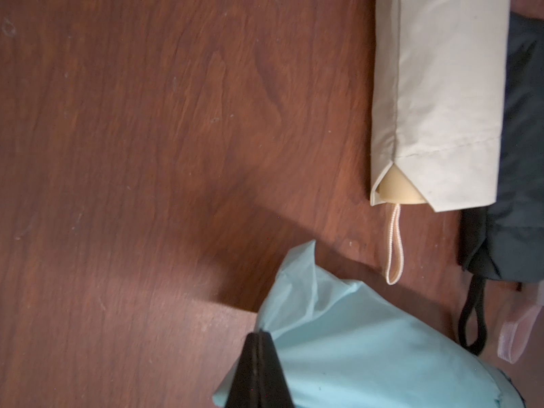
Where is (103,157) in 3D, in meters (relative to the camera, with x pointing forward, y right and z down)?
(0.116, -0.088, -0.023)

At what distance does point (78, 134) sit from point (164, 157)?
4.2cm

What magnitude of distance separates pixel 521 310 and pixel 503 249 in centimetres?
9.3

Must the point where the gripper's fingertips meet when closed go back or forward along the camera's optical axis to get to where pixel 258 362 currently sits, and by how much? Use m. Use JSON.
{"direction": "back", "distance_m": 0.021}

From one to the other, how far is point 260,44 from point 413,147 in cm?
10.1

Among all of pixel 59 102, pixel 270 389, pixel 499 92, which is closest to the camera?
pixel 270 389

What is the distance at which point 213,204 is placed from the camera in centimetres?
13.5

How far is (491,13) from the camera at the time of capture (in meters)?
0.119

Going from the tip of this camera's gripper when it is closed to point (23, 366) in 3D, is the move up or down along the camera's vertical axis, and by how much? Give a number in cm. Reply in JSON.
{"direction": "down", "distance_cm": 2.9}

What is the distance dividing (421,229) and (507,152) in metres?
0.067

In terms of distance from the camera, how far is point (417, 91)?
0.413 feet

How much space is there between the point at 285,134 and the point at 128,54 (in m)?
0.091

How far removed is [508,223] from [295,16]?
0.187m

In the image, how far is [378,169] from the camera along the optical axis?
14.4 cm

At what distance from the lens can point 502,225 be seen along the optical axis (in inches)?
6.46

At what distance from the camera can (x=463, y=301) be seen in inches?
7.93

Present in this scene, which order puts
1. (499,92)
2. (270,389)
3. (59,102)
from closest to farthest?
(270,389) < (59,102) < (499,92)

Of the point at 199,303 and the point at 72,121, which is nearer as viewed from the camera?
the point at 72,121

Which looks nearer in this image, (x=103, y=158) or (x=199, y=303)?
(x=103, y=158)

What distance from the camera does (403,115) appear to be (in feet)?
0.427

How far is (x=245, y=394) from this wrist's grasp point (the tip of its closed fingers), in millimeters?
33

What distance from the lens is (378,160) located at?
14.4 centimetres

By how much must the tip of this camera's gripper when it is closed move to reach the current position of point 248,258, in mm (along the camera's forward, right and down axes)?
(50, -11, -20)

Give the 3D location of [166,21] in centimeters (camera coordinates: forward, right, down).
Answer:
(11.8, -5.5, -8.9)

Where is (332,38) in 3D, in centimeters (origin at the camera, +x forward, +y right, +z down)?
(14.5, 3.7, -9.4)

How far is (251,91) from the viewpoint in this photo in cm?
13.4

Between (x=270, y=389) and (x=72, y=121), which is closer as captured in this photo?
(x=270, y=389)
